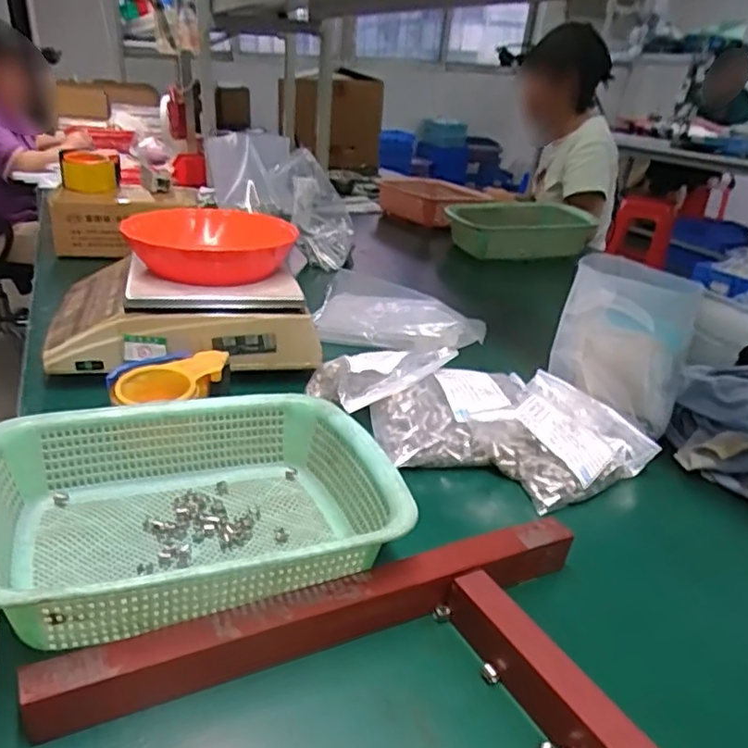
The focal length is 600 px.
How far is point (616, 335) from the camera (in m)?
0.586
